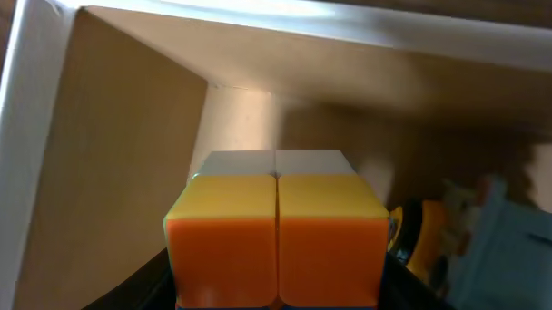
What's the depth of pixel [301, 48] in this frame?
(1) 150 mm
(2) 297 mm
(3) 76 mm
(3)
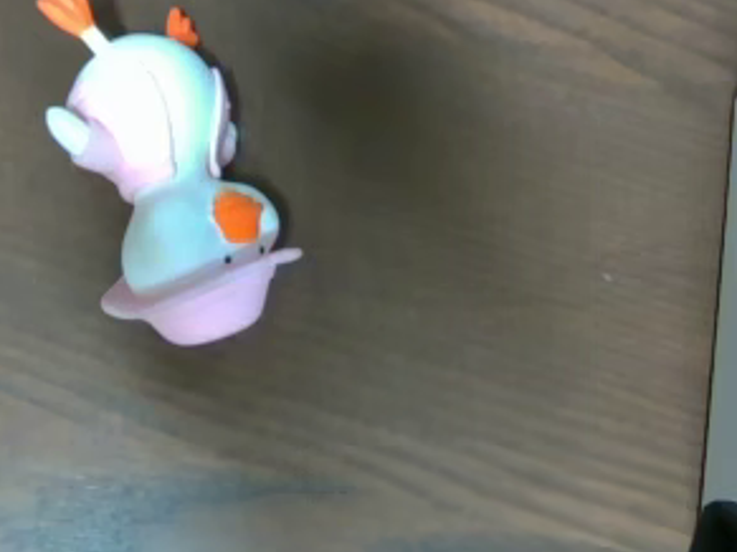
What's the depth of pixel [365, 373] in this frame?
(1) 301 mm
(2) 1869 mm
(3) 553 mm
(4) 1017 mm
(1)
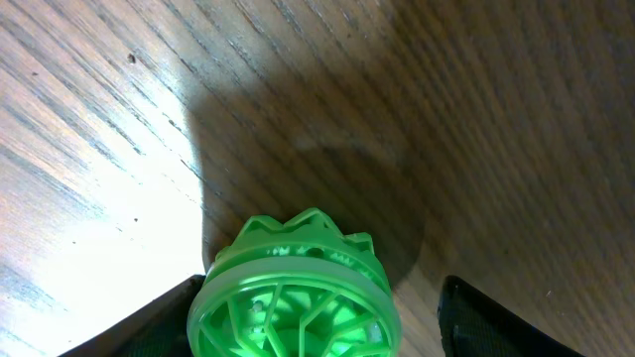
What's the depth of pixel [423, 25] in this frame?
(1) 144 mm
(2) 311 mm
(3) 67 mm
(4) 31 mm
(3)
